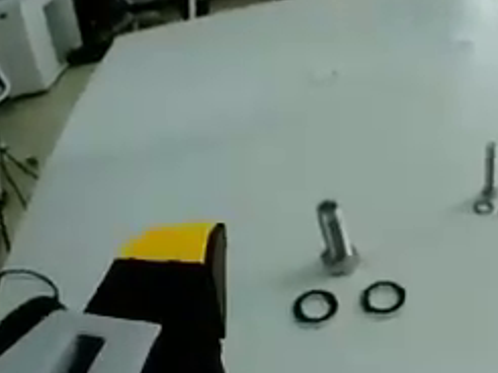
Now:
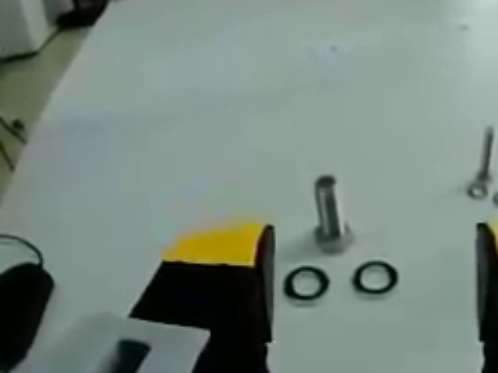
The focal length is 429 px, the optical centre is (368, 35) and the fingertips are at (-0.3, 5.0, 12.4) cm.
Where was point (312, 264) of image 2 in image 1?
[320, 287]
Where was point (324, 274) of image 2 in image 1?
[333, 296]
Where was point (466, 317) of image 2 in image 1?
[481, 328]
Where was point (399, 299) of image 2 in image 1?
[408, 316]
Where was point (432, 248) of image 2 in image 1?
[440, 265]
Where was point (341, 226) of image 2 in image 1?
[347, 248]
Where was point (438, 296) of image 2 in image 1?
[446, 312]
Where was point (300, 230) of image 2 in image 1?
[308, 255]
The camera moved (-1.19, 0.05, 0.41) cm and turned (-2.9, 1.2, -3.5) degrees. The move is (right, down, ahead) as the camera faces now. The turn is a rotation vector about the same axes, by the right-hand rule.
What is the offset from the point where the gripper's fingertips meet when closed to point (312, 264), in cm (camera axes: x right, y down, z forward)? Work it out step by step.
In image 1: (320, 287)
Lens distortion: too large to triangulate
Estimated depth ≈ 30.2 cm
Right of the camera ≈ -4.5 cm
Down from the camera ≈ 18.0 cm
From the fingertips = (right, down, depth) - fingertips = (-4.5, 18.0, 30.2) - (-0.3, 5.0, 12.4) = (-4.2, 13.0, 17.8) cm
Between the fingers? no
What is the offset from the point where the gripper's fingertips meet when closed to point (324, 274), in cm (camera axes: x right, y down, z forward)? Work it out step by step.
In image 1: (333, 296)
Lens distortion: too large to triangulate
Estimated depth ≈ 29.1 cm
Right of the camera ≈ -3.4 cm
Down from the camera ≈ 18.3 cm
From the fingertips = (right, down, depth) - fingertips = (-3.4, 18.3, 29.1) - (-0.3, 5.0, 12.4) = (-3.1, 13.3, 16.7) cm
Between the fingers? no
